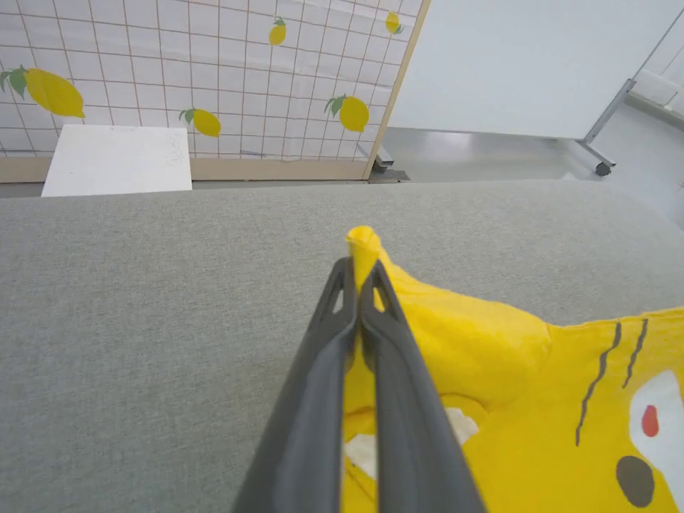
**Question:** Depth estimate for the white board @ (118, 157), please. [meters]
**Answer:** 0.618 m

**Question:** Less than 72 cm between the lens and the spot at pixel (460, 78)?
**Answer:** no

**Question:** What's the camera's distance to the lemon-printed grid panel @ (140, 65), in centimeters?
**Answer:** 60.2 cm

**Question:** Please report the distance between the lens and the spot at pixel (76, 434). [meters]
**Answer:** 0.164 m

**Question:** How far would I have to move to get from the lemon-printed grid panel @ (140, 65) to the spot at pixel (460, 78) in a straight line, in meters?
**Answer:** 0.889 m

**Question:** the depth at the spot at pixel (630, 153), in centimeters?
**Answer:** 182.7 cm

